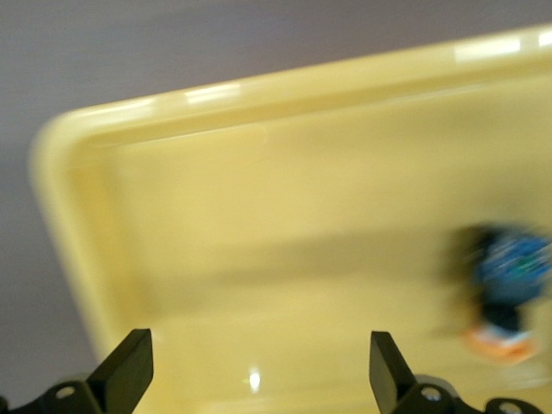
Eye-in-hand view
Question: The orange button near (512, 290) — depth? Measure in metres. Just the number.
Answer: 0.209

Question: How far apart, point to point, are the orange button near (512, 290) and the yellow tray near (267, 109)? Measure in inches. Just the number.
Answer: 6.9

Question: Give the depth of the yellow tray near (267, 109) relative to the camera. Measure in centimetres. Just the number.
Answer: 20.3

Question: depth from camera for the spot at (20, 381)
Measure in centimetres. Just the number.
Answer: 28.4

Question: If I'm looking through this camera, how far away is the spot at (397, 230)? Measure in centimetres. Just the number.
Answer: 23.3

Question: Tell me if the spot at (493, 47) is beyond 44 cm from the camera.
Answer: no

